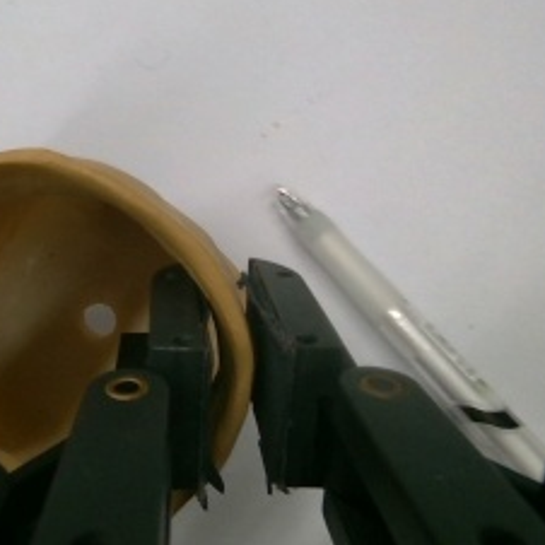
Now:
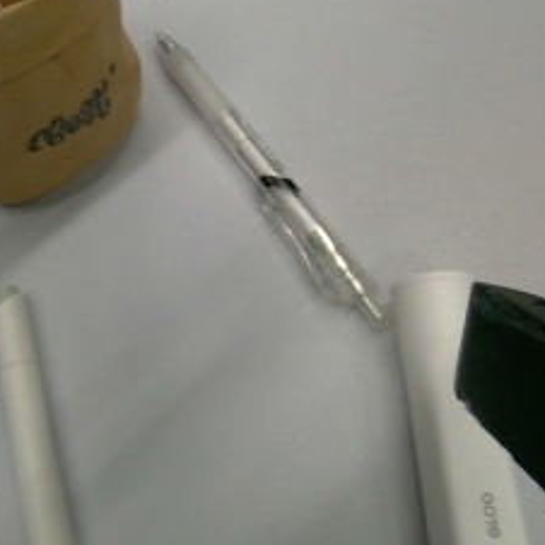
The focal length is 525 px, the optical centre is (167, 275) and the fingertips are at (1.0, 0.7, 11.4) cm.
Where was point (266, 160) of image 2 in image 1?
[464, 380]
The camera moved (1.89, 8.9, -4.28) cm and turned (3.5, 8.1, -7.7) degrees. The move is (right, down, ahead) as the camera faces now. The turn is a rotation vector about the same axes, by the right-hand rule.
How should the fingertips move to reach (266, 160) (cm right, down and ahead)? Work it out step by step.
In image 1: (464, 380)
Lens distortion: small
Without the rotation = (464, 380) rotated by (-3.5, -8.1, 7.7) degrees = (359, 438)
Shift in y = 438 - 160 = 278 px
Pixels from centre = 438 - 275 = 163 px
Depth = (focal length · move down - pixels from centre · move ahead) / shift = (525 · 8.9 - 163 · (-4.28)) / 278 = (4672.5 - (-697.64)) / 278 = 5370.14 / 278 = 19.3 cm
Right of the camera = (x - centre x) · depth / focal length = (266 - 167) · 19.3 / 525 = 3.6 cm
Down from the camera = (y - centre y) · depth / focal length = (160 - 275) · 19.3 / 525 = -4.2 cm
Offset = (right, down, depth) - fingertips = (3.6, -4.2, 19.3) - (1.0, 0.7, 11.4) = (2.6, -4.9, 7.9) cm
Between the fingers? no
